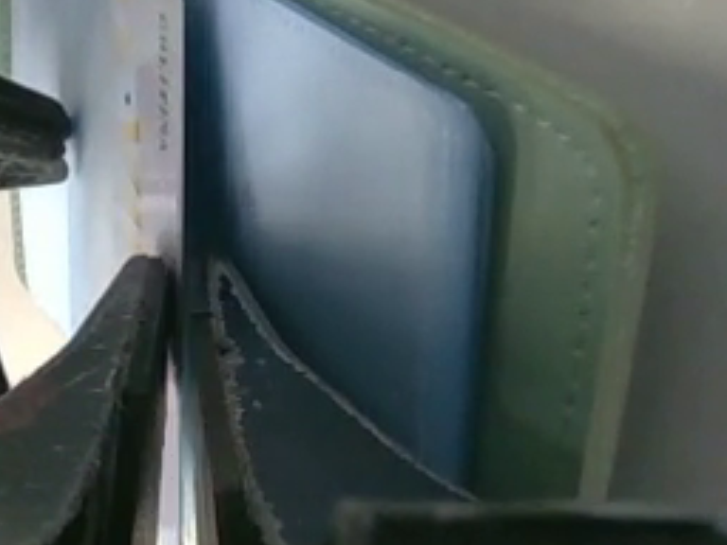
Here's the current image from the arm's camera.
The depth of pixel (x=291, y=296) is 13.2 cm.
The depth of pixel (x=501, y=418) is 11.3 cm.
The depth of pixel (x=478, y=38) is 10.7 cm.
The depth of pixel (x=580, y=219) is 9.9 cm.
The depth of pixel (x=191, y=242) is 15.3 cm.
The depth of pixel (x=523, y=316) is 10.7 cm.
